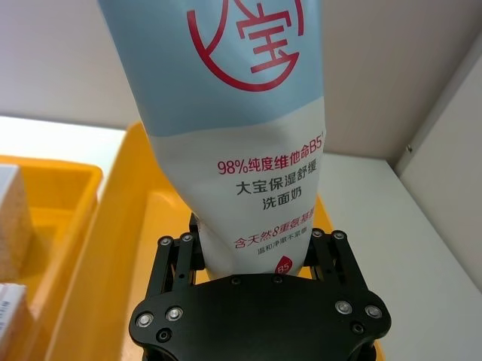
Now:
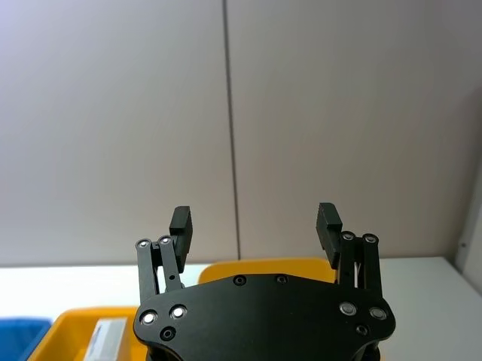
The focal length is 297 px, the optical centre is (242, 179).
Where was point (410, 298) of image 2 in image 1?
[351, 192]
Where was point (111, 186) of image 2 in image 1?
out of view
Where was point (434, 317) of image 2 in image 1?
[369, 210]
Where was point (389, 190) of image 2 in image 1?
[362, 76]
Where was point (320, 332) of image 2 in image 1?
on the gripper
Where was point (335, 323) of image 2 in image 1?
on the gripper
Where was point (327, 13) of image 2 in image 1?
out of view
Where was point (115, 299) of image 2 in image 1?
[14, 154]
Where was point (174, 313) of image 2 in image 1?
on the gripper
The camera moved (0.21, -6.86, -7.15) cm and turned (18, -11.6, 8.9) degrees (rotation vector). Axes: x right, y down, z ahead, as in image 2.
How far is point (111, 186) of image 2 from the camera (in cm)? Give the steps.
Same point in image 1: out of view, so can't triangulate
Depth ~ 53.0 cm
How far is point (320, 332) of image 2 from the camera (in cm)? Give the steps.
Same point in image 1: it moves with the camera, so can't triangulate
Depth ~ 9.8 cm
